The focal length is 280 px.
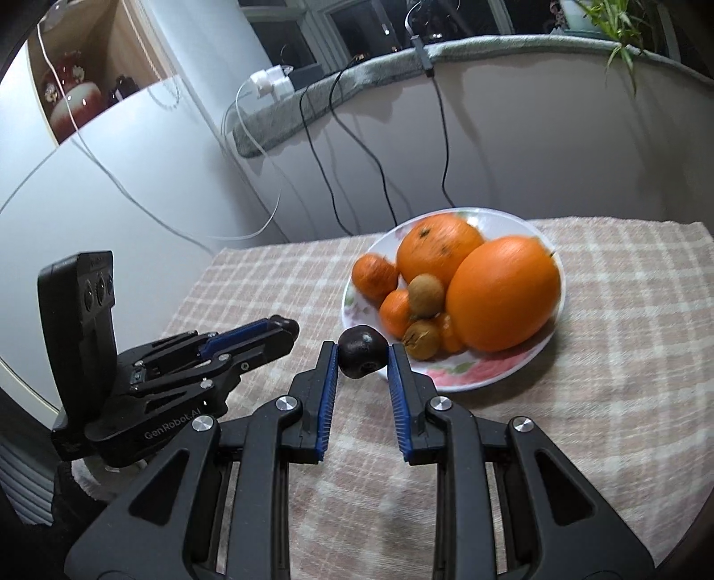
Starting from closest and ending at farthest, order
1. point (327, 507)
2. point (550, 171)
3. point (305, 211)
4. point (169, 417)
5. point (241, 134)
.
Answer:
point (169, 417) < point (327, 507) < point (550, 171) < point (241, 134) < point (305, 211)

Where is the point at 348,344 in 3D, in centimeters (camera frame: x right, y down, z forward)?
(-0.5, 2.7, 12.0)

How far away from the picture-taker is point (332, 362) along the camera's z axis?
10.5 cm

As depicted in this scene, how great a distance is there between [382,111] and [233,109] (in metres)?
0.380

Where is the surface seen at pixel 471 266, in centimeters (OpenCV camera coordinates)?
(6.4, -0.9, 14.9)

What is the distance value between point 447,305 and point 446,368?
41mm

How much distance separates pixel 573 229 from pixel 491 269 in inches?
6.79

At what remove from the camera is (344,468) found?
16.0 centimetres

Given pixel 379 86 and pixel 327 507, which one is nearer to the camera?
pixel 327 507

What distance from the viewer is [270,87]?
0.387 meters

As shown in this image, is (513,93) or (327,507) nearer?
(327,507)

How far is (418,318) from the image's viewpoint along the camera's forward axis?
0.184 metres

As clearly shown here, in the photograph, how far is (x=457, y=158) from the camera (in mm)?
392

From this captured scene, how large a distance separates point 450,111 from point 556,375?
1.219ft

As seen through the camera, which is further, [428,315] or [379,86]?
[379,86]

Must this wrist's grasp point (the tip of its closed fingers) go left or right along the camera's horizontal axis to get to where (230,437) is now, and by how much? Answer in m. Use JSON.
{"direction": "left", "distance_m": 0.040}

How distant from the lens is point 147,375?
133mm

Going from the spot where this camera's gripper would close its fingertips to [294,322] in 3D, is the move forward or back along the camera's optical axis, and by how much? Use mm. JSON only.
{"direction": "forward", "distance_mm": 53}

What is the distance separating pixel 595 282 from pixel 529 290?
0.406ft

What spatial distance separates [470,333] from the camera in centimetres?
14.9

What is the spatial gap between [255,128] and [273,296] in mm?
350

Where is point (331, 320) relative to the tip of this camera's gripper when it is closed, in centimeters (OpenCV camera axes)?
(-2.9, 0.1, 13.7)

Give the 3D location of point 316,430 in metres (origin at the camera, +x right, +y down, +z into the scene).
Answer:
(-0.013, 0.043, 0.071)

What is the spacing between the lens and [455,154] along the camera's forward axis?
1.275 ft

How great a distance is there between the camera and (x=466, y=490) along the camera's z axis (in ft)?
0.147

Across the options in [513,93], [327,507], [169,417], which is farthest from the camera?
[513,93]

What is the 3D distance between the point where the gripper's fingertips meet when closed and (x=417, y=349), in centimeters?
5.5
